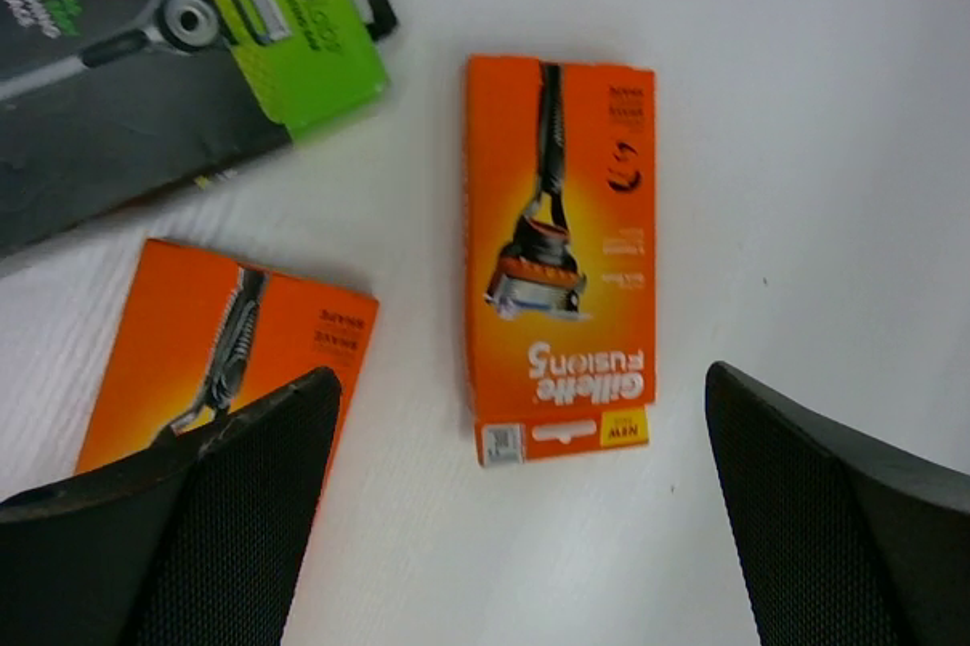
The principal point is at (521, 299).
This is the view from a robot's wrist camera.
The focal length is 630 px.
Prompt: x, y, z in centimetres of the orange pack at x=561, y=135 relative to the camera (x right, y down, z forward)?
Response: (1.9, -8.1, 31.0)

